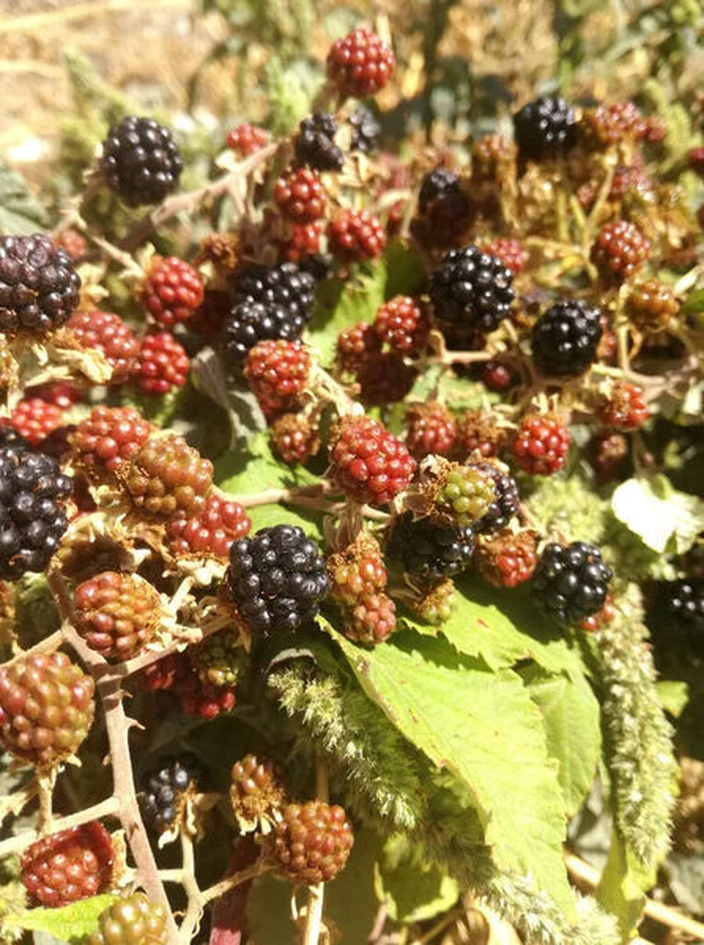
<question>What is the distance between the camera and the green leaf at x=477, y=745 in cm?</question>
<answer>19.6 cm.</answer>
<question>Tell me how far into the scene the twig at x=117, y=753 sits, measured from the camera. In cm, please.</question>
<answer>17.6 cm.</answer>
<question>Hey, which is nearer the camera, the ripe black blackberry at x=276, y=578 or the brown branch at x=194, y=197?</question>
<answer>The ripe black blackberry.</answer>
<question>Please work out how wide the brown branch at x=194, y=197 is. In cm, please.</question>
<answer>0.3 cm.</answer>
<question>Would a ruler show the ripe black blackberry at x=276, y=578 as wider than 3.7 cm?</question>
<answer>No.</answer>
